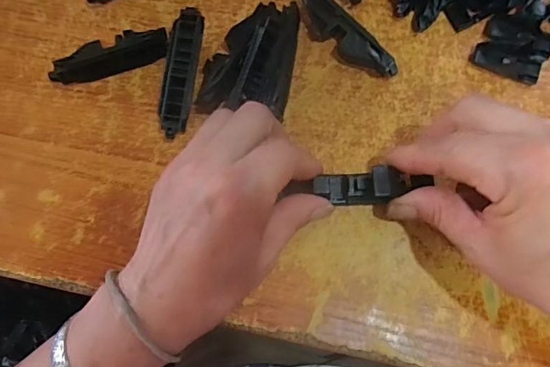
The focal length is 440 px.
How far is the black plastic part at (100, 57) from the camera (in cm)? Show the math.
Endpoints: (48, 75), (167, 38)
True size ≈ 8.3 cm
Size in the image = √((167 − 48)² + (75 − 38)²) = 125 px
Depth = focal length × true size / size in the image = 440 × 8.3 / 125 = 29.2 cm
